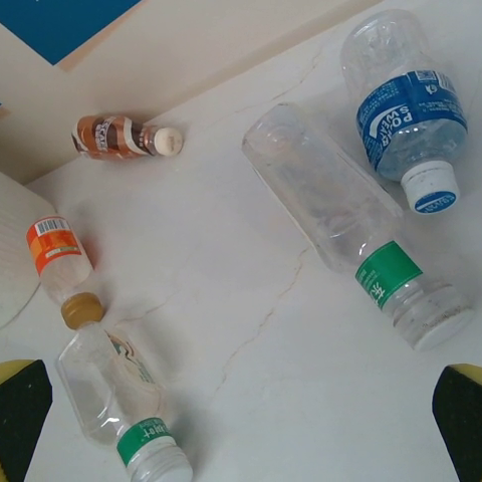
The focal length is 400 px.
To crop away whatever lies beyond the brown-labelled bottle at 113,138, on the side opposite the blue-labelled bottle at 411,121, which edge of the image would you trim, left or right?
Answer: left
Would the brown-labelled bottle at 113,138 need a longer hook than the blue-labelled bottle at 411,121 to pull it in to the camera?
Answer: yes
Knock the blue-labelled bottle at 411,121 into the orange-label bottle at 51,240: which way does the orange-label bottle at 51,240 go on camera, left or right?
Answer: left
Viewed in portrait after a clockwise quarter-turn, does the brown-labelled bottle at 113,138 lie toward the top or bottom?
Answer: top
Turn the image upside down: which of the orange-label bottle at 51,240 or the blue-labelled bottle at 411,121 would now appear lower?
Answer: the blue-labelled bottle
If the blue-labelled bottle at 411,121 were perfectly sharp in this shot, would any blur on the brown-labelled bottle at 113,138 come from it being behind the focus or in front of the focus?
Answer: behind the focus
